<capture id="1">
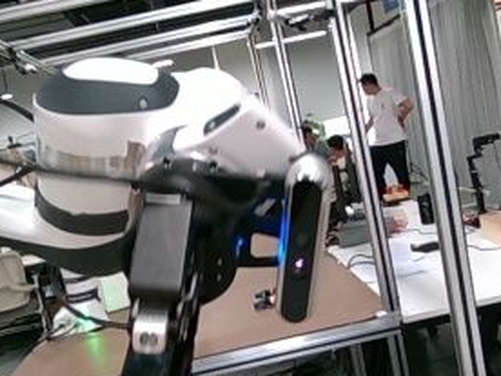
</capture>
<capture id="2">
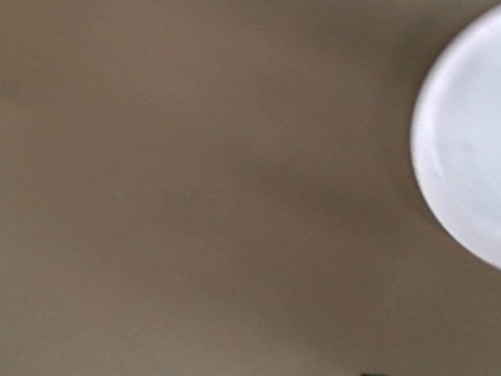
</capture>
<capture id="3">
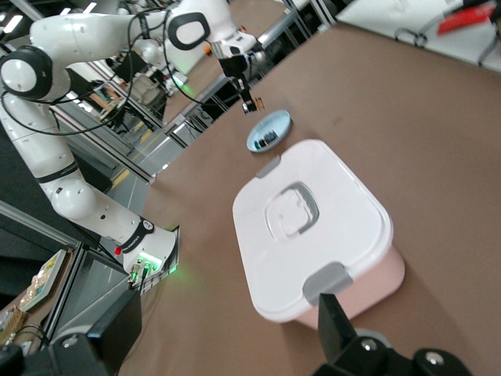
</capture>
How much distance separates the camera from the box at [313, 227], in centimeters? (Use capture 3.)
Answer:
Approx. 46.3 centimetres
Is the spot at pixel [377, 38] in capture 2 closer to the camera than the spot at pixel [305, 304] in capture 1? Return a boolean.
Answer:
True
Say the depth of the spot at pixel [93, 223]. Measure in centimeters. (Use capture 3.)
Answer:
Approx. 86.9 centimetres
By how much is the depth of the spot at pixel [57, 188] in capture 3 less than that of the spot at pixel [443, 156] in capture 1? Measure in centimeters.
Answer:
48.7 centimetres
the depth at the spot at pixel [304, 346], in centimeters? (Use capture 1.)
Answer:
Approx. 196.4 centimetres
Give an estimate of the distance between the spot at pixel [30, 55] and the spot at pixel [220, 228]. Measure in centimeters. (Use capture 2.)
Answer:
Approx. 19.3 centimetres
